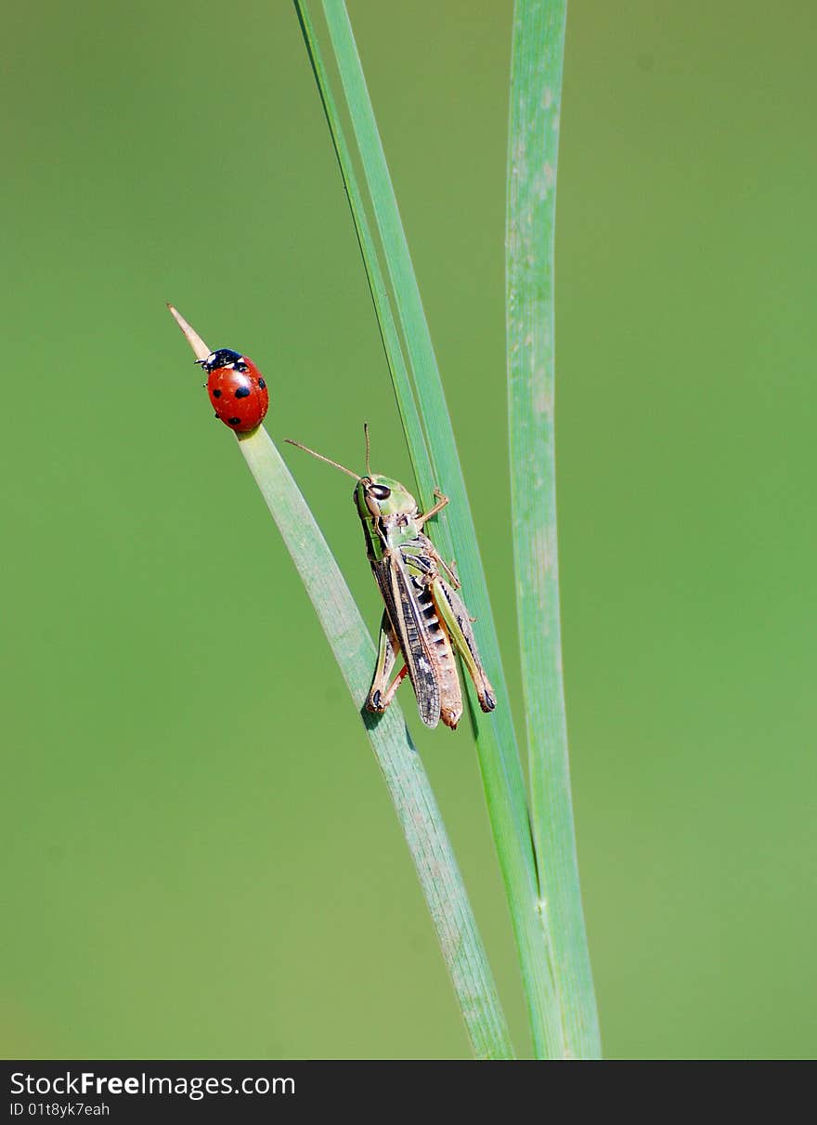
Input: I'm curious how long the grasshopper @ 415,602 is. (Unit: centimetres)
Output: 2.7 centimeters
